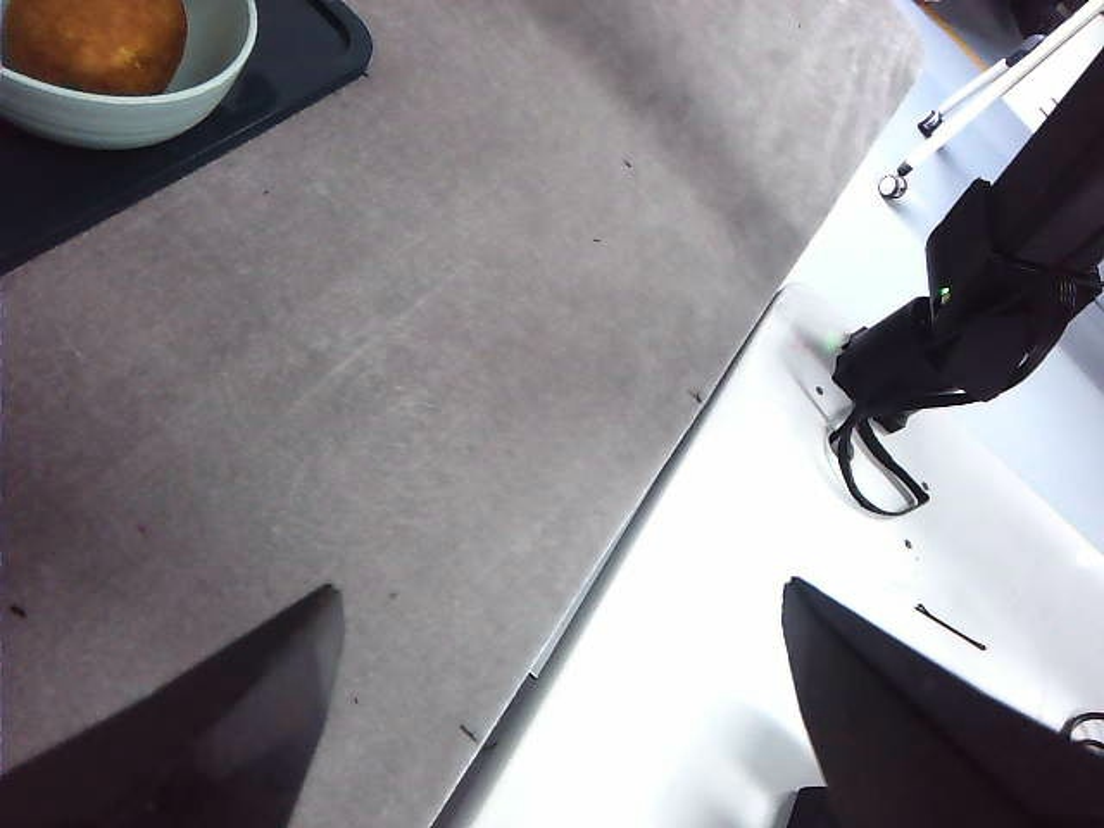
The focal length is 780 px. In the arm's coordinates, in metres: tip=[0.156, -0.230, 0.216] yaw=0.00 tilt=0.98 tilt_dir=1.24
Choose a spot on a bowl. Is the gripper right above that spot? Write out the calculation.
Bowl: at (157, 111)
Where the gripper would land: (326, 764)
Offset right in the image ≈ -0.106 m
Offset up in the image ≈ 0.213 m
Image right, in the arm's axes = (cos(yaw), sin(yaw)) = (cos(0.00), sin(0.00)) = (1.000, 0.000)
Image up, in the arm's axes = (-sin(yaw), cos(yaw)) = (0.000, 1.000)
Move = offset right * image right + offset up * image up = -0.106 * (1.000, 0.000) + 0.213 * (0.000, 1.000) = (-0.106, 0.213) m
Target = tip + move = (0.156, -0.230) + (-0.106, 0.213) = (0.050, -0.017) m
Length of the move = sqrt((-0.106)^2 + 0.213^2) = 0.238 m
Lined up (within 0.02 m)? 0.238 >= 0.02, so no
